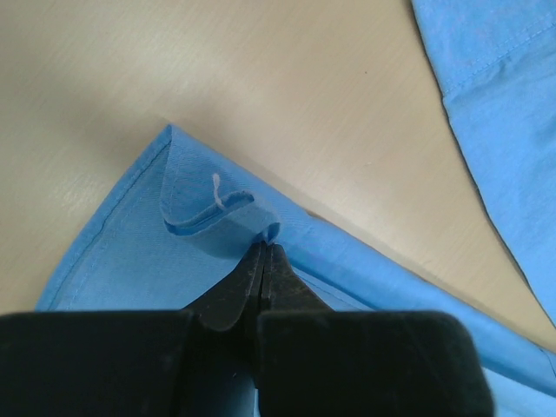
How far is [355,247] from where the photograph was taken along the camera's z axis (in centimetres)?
19.8

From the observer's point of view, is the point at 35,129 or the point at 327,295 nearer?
the point at 35,129

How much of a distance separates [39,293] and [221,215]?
99mm

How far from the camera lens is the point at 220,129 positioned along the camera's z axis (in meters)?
0.168

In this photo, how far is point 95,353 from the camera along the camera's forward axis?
0.031 metres

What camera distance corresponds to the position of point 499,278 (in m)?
0.237

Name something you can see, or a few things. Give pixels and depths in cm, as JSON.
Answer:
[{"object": "blue cloth", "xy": [130, 253], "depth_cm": 17.4}]

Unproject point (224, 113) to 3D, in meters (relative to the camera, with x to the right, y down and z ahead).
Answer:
(-0.027, -0.049, 0.166)

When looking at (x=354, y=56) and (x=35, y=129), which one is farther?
(x=354, y=56)

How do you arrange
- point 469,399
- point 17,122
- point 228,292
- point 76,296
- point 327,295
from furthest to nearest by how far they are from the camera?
point 327,295 > point 76,296 > point 17,122 > point 228,292 > point 469,399

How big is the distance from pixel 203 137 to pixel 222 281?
91 mm

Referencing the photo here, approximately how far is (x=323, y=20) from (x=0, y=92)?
0.149 meters

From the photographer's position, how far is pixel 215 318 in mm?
71

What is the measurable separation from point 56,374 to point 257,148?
0.500 feet

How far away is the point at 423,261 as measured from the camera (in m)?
0.217

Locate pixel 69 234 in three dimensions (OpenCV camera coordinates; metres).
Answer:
(-0.102, 0.010, 0.163)

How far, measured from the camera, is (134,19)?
14.8 cm

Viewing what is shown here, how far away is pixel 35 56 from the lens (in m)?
0.143
